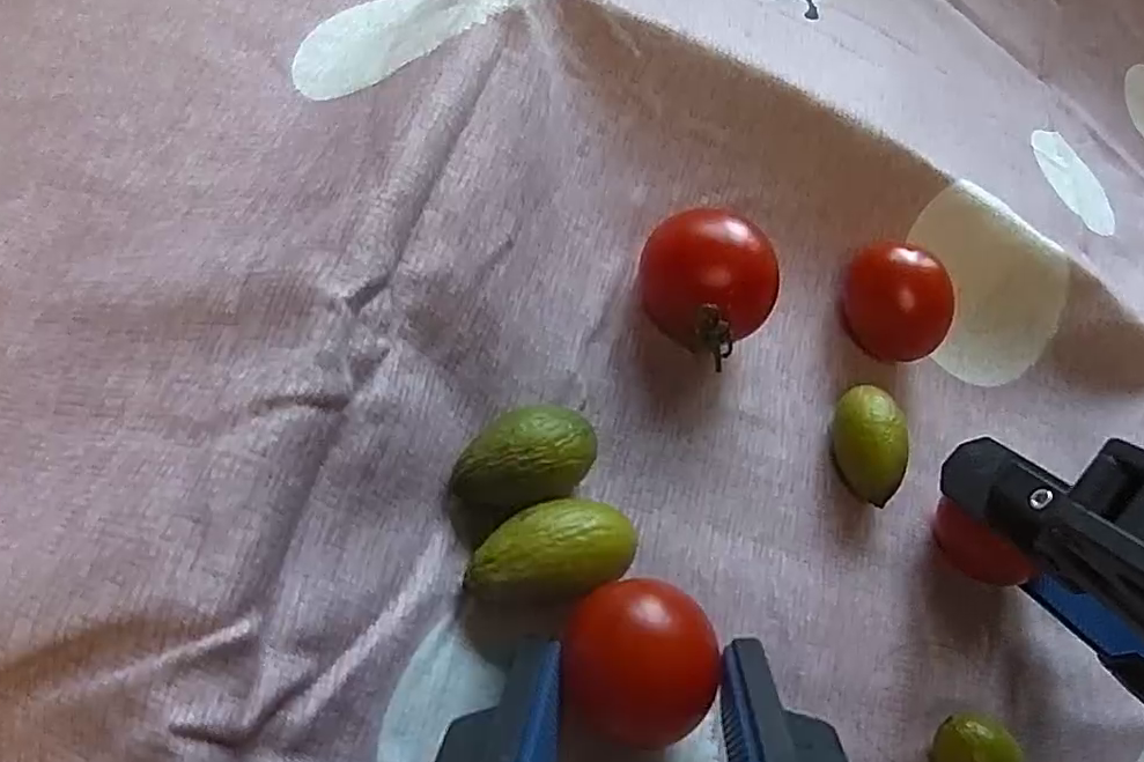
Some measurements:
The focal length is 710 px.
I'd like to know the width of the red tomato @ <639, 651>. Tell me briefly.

Around 2.6 cm, I'd say.

